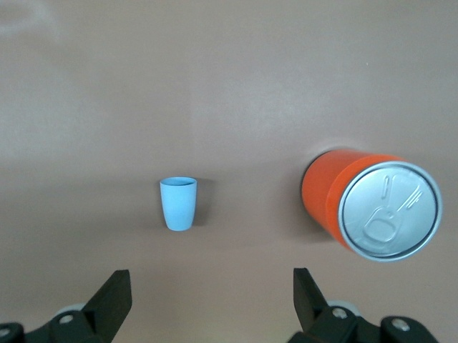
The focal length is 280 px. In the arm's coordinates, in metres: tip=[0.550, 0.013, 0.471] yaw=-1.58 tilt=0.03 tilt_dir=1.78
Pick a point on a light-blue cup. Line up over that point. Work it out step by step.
Light-blue cup: at (179, 191)
Going straight down, the gripper lands at: (229, 173)
Offset right in the image ≈ -0.106 m
Offset up in the image ≈ -0.030 m
Image right, in the arm's axes = (cos(yaw), sin(yaw)) = (cos(-1.58), sin(-1.58)) = (-0.009, -1.000)
Image up, in the arm's axes = (-sin(yaw), cos(yaw)) = (1.000, -0.009)
Move = offset right * image right + offset up * image up = -0.106 * (-0.009, -1.000) + (-0.030) * (1.000, -0.009) = (-0.029, 0.106) m
New position = tip + move = (0.550, 0.013) + (-0.029, 0.106) = (0.521, 0.119) m
Length of the move = sqrt((-0.029)^2 + 0.106^2) = 0.110 m
Lined up already (within 0.02 m)? 0.110 >= 0.02, so no
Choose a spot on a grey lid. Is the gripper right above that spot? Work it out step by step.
Grey lid: at (390, 207)
Going straight down, the gripper lands at: (229, 173)
Offset right in the image ≈ 0.257 m
Offset up in the image ≈ -0.034 m
Image right, in the arm's axes = (cos(yaw), sin(yaw)) = (cos(-1.58), sin(-1.58)) = (-0.009, -1.000)
Image up, in the arm's axes = (-sin(yaw), cos(yaw)) = (1.000, -0.009)
Move = offset right * image right + offset up * image up = 0.257 * (-0.009, -1.000) + (-0.034) * (1.000, -0.009) = (-0.036, -0.257) m
New position = tip + move = (0.550, 0.013) + (-0.036, -0.257) = (0.514, -0.244) m
Length of the move = sqrt((-0.036)^2 + (-0.257)^2) = 0.260 m
Lined up (within 0.02 m)? 0.260 >= 0.02, so no
